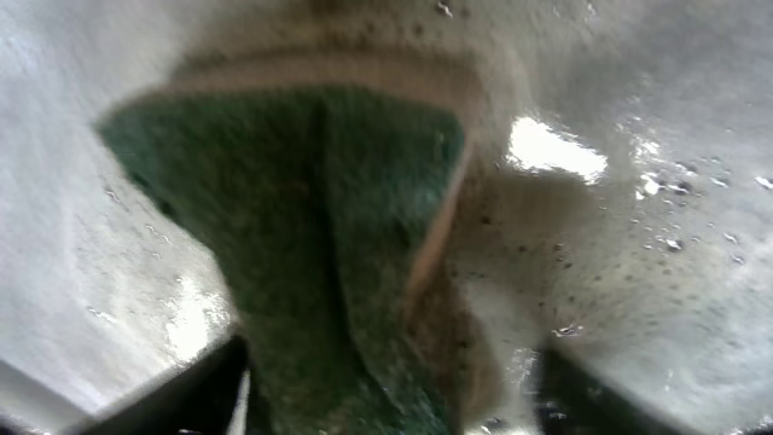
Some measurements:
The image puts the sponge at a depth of 6.9 cm.
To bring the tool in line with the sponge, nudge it left.
